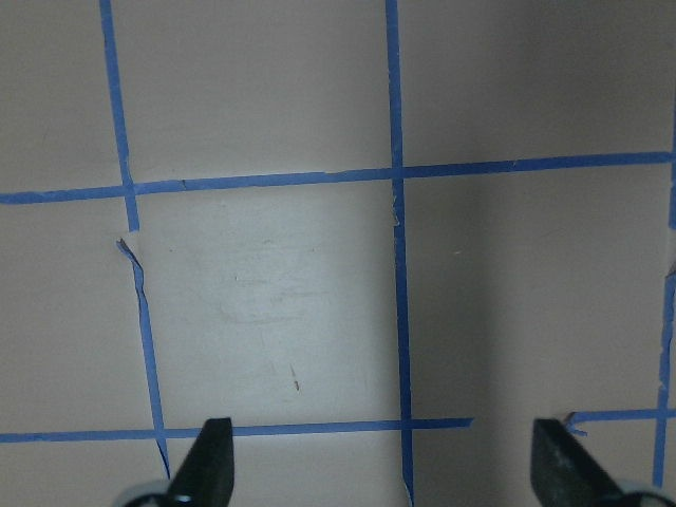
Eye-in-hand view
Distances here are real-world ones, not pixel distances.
Distance of the spot at pixel column 288, row 137 relative to the spot at pixel column 358, row 479? Round it. around 34 cm
How far is it from the spot at pixel column 85, row 174 over to the spot at pixel column 15, row 192? Round it. around 7 cm
how far between the spot at pixel column 155, row 125 and the spot at pixel column 457, row 461
Round it. around 42 cm
